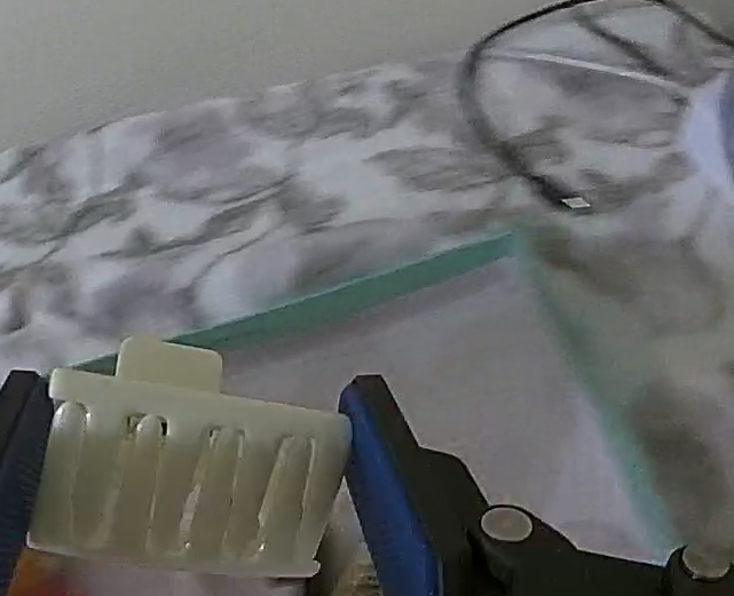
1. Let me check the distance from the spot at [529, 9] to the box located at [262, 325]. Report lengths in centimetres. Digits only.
27.2
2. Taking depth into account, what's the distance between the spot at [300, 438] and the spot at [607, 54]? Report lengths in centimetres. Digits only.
32.5
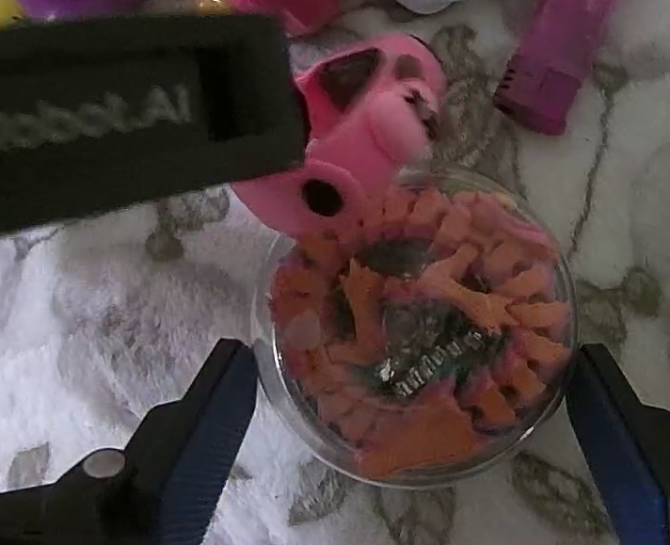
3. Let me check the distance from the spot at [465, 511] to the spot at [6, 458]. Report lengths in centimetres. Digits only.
14.9
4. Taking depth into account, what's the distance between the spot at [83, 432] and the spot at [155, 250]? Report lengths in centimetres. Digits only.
6.1
